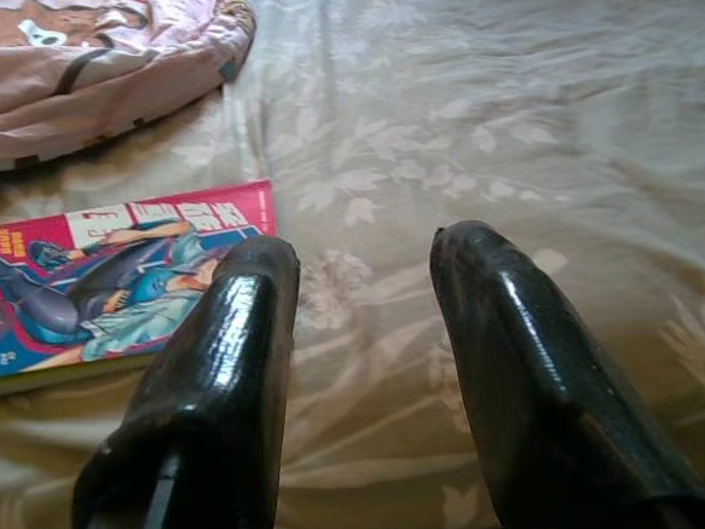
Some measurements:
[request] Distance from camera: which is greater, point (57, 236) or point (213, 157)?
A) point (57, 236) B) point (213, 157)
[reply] B
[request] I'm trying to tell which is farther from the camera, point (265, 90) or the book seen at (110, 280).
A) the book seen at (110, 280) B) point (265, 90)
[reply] B
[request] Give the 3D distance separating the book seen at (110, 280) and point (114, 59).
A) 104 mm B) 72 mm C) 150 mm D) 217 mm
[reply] D
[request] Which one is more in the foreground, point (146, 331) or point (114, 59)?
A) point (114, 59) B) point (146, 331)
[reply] B
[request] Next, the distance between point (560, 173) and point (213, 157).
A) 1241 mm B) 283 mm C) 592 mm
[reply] B
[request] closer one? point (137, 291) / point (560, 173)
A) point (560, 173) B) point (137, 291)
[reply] B
